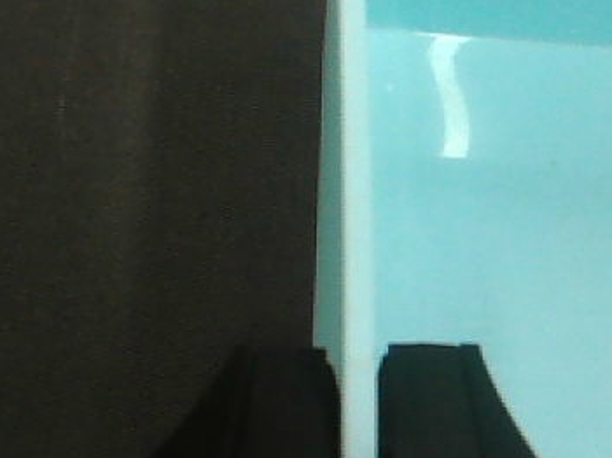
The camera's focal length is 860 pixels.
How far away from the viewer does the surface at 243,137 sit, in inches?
13.9 inches
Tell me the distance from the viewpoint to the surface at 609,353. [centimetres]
21.8 centimetres
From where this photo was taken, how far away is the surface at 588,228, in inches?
8.9 inches
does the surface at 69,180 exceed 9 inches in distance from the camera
yes
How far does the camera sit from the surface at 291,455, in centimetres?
9.0 centimetres
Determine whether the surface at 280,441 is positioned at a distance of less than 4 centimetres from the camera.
no
